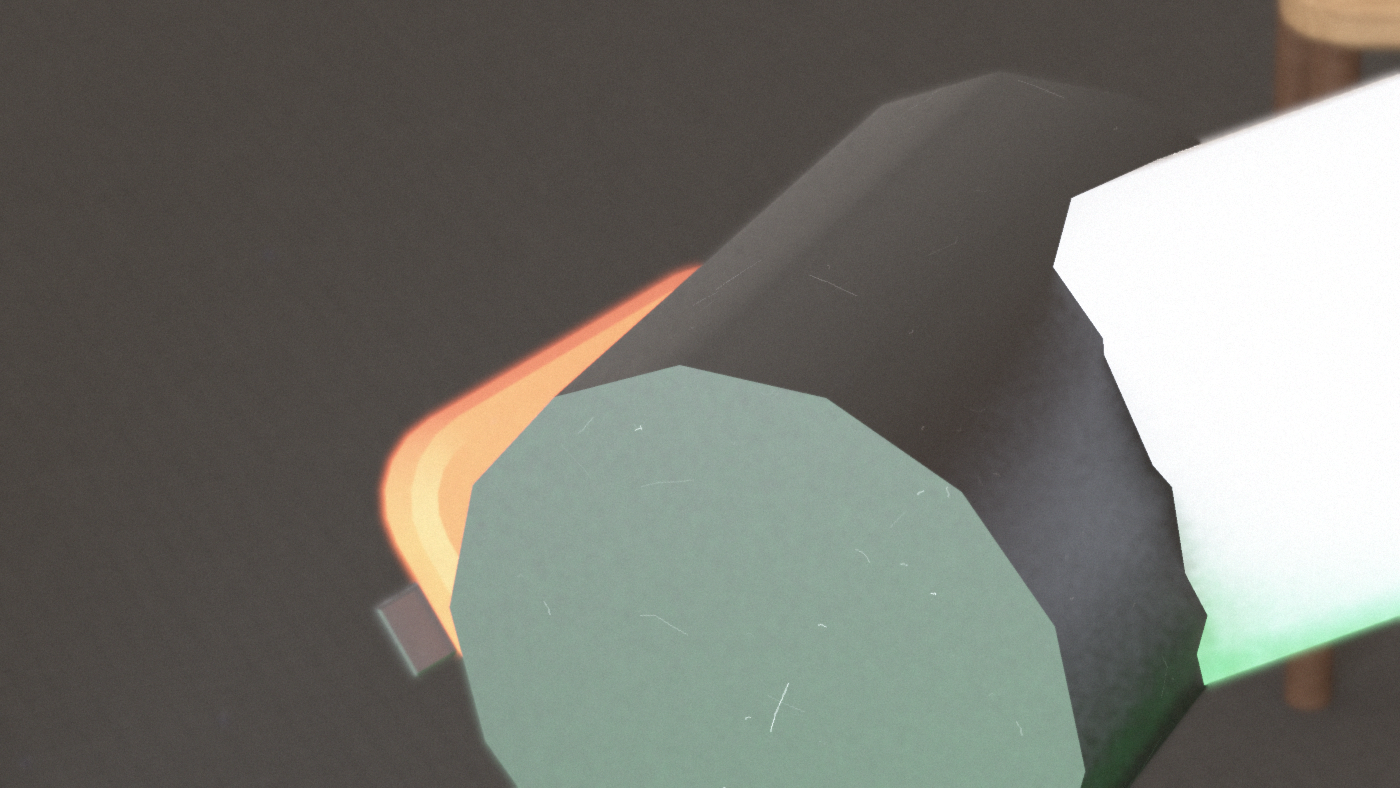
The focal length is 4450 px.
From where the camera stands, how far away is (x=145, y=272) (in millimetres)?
3219

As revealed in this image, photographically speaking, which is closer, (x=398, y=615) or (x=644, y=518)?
(x=644, y=518)

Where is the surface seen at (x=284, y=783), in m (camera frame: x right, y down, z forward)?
(-0.244, 0.229, 2.616)

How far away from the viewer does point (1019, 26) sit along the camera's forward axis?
356.9 cm

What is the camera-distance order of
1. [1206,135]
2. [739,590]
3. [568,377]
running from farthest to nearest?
1. [1206,135]
2. [568,377]
3. [739,590]

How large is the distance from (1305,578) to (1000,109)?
6.9 cm

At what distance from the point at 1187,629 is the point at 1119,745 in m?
0.02

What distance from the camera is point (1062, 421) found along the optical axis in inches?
18.58

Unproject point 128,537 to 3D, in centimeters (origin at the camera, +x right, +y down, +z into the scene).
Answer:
(-37.0, 9.3, 287.8)

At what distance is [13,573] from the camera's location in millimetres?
2841

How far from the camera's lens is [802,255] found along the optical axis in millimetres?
486

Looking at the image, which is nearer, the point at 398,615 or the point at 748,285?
the point at 748,285

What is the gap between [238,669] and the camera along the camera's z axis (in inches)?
107.49

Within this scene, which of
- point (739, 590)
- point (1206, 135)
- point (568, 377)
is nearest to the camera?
point (739, 590)

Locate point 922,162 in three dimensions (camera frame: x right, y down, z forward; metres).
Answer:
(0.025, -0.026, 0.506)

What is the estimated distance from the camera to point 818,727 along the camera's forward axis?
0.48 m

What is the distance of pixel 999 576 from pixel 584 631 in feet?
0.17

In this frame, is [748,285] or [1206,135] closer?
[748,285]

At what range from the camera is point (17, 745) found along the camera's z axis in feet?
8.73

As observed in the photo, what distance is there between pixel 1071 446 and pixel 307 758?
2195 mm

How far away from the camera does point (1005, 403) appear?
46.8 cm

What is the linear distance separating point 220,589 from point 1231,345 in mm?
2366
